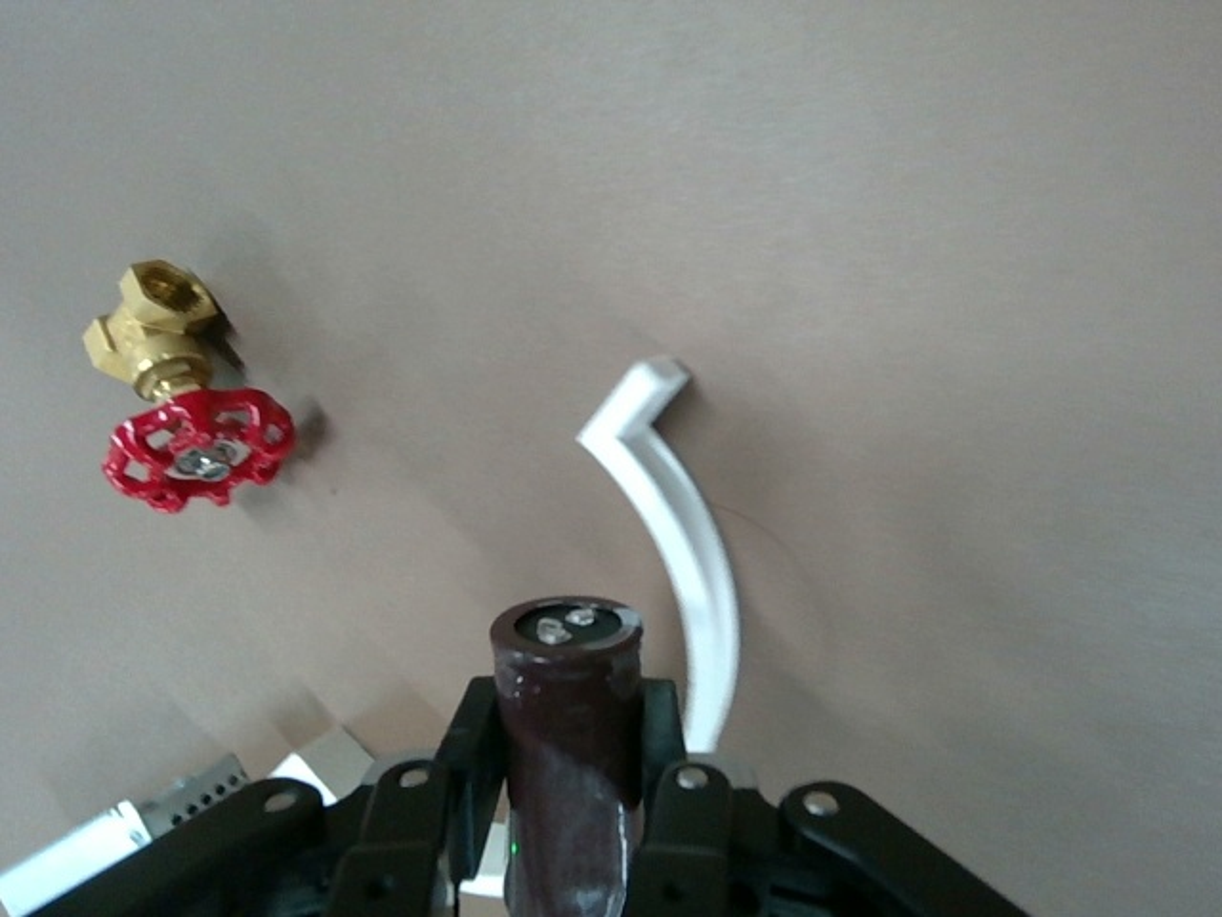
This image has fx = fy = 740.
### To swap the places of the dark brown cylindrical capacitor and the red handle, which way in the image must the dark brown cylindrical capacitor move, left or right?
left

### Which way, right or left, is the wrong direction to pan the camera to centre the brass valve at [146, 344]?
right

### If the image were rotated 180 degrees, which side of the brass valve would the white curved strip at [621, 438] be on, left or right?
left

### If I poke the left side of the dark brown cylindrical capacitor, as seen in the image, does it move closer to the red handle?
no

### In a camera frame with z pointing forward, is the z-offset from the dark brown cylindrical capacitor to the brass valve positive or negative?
positive

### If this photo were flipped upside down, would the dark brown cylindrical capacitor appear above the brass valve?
yes

